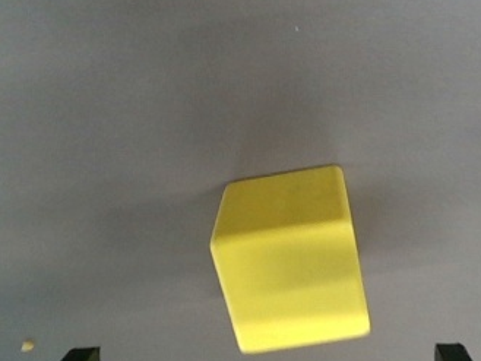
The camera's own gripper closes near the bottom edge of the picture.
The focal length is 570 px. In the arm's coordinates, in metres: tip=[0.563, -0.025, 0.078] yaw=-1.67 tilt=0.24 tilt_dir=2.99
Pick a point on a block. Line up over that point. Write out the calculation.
Block: pixel (291, 260)
Going straight down, the gripper lands at: (275, 283)
Gap right in the image ~ 0.006 m
Gap up in the image ~ 0.010 m
Image right, in the arm's axes = (cos(yaw), sin(yaw)) = (cos(-1.67), sin(-1.67)) = (-0.099, -0.995)
Image up, in the arm's axes = (-sin(yaw), cos(yaw)) = (0.995, -0.099)
Move = gap right * image right + gap up * image up = 0.006 * (-0.099, -0.995) + 0.010 * (0.995, -0.099) = (0.009, -0.007) m
New position = tip + move = (0.563, -0.025) + (0.009, -0.007) = (0.572, -0.032) m
Distance to move = sqrt(0.009**2 + (-0.007)**2) = 0.011 m
Lined up to begin with (within 0.02 m)? 0.011 < 0.02, so yes
